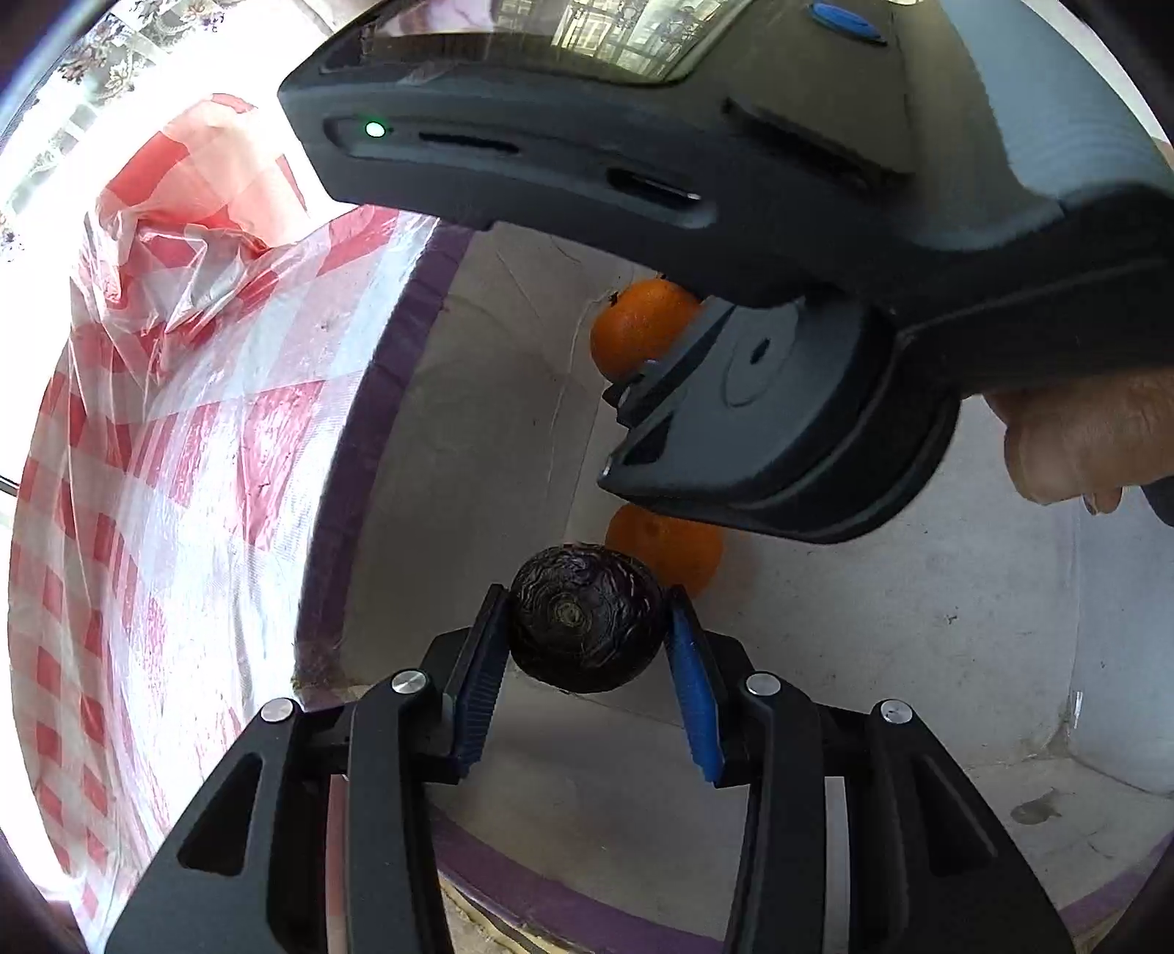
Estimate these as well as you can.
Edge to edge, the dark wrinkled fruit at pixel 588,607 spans 3.9 centimetres.
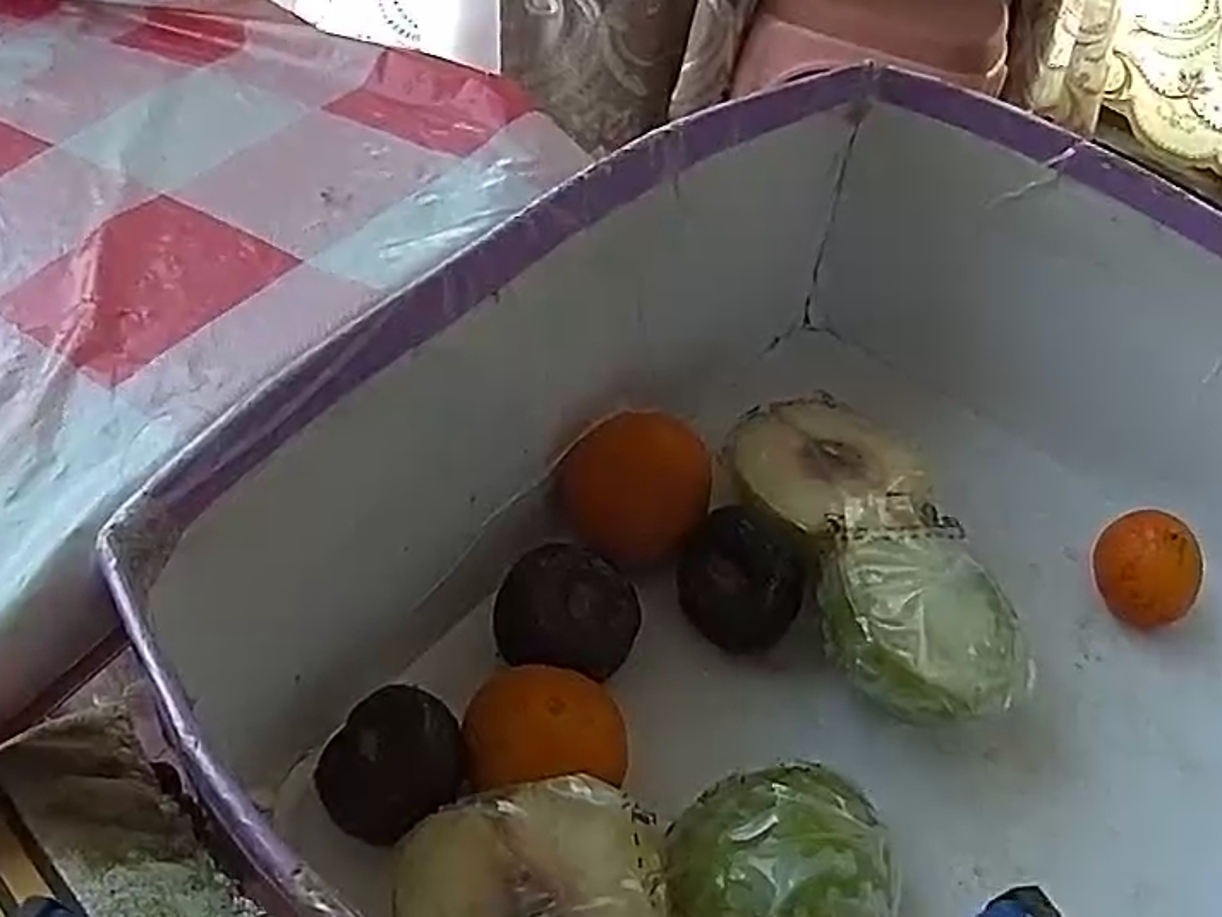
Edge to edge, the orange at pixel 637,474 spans 4.1 centimetres.
